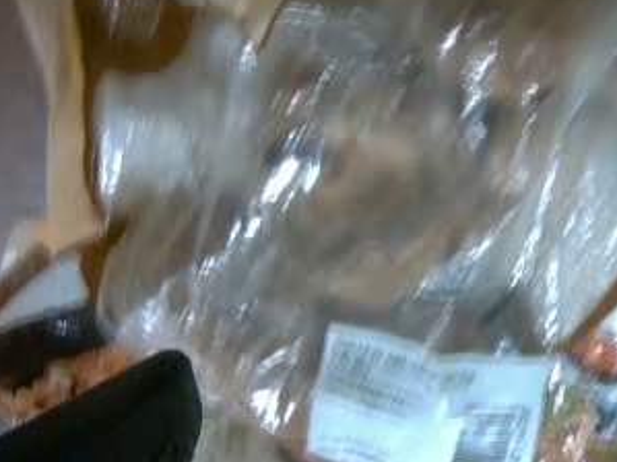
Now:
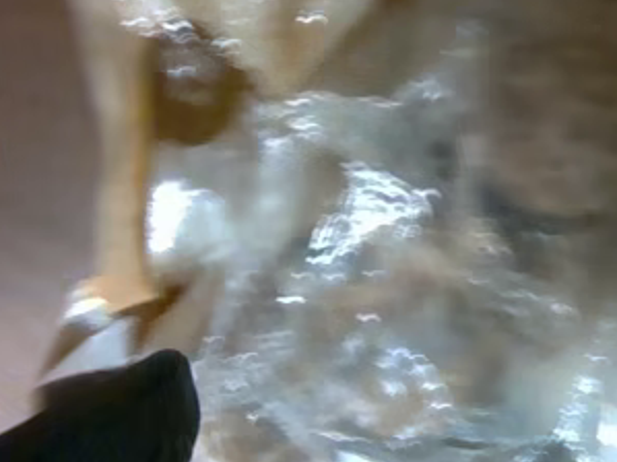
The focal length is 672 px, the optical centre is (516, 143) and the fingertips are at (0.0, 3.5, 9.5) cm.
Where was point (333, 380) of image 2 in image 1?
[314, 271]
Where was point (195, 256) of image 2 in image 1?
[147, 183]
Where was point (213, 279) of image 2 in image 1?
[170, 203]
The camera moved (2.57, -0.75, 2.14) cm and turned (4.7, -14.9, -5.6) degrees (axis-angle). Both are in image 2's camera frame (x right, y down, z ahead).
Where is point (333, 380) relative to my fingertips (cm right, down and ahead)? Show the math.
Same point in image 1: (314, 271)
Lens distortion: small
With the camera's turn undone = (314, 271) rotated by (-4.7, 14.9, 5.6) degrees = (479, 311)
Parallax in x = 479 - 333 = 146 px
Pixels from centre = 479 - 516 = -37 px
Depth = (focal length × move right - pixels from centre × move ahead) / parallax = (672 × 2.57 - (-37) × 2.14) / 146 = (1727.04 - (-79.18)) / 146 = 1806.22 / 146 = 12.4 cm
Right of the camera = (x - centre x) × depth / focal length = (333 - 516) × 12.4 / 672 = -3.4 cm
Down from the camera = (y - centre y) × depth / focal length = (380 - 143) × 12.4 / 672 = 4.4 cm
From the fingertips = (right, down, depth) - fingertips = (-3.4, 4.4, 12.4) - (0.0, 3.5, 9.5) = (-3.4, 0.9, 2.9) cm
Between the fingers? no
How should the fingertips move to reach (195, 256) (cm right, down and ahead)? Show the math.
Same point in image 1: (147, 183)
Lens distortion: small
With the camera's turn undone = (147, 183) rotated by (-4.7, 14.9, 5.6) degrees = (344, 207)
Parallax in x = 344 - 195 = 149 px
Pixels from centre = 344 - 516 = -172 px
Depth = (focal length × move right - pixels from centre × move ahead) / parallax = (672 × 2.57 - (-172) × 2.14) / 149 = (1727.04 - (-368.08)) / 149 = 2095.12 / 149 = 14.1 cm
Right of the camera = (x - centre x) × depth / focal length = (195 - 516) × 14.1 / 672 = -6.7 cm
Down from the camera = (y - centre y) × depth / focal length = (256 - 143) × 14.1 / 672 = 2.4 cm
From the fingertips = (right, down, depth) - fingertips = (-6.7, 2.4, 14.1) - (0.0, 3.5, 9.5) = (-6.7, -1.1, 4.6) cm
Between the fingers? no
